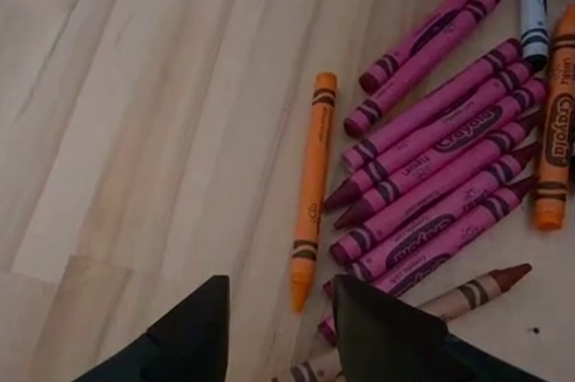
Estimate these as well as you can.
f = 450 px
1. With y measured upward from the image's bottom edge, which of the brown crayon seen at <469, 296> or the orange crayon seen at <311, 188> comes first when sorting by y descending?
The orange crayon
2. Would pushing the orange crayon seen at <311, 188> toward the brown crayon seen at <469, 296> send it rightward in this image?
Yes
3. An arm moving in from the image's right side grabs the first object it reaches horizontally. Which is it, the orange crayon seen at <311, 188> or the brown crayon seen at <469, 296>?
The brown crayon
